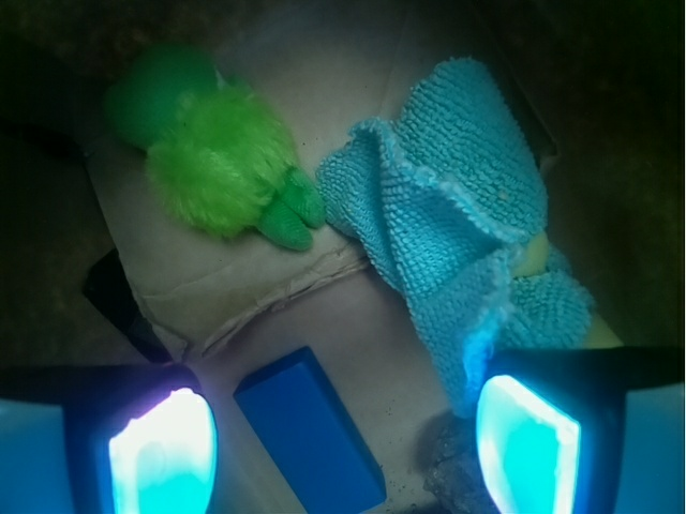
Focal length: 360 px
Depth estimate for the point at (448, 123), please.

10.2 cm

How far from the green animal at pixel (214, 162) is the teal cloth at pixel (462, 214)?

6.9 cm

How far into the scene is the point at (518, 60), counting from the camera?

11.9 cm

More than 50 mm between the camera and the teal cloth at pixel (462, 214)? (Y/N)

Y

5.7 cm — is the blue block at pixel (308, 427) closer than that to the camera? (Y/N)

N

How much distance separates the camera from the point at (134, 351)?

13.0 cm

